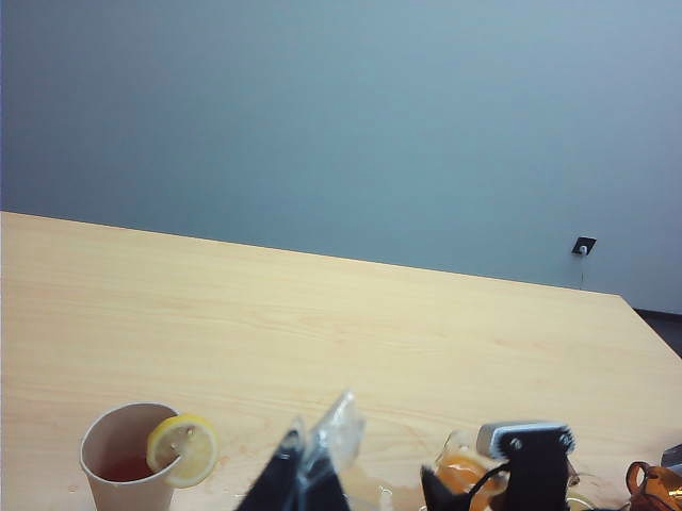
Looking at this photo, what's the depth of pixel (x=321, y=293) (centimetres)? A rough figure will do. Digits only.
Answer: 75
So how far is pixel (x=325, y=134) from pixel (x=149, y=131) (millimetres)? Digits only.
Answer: 622
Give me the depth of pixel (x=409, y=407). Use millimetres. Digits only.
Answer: 587
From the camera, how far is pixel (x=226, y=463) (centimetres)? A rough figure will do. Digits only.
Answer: 47
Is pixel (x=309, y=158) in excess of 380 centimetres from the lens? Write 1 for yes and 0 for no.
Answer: 0
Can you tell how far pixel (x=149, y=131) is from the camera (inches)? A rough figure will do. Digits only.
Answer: 68
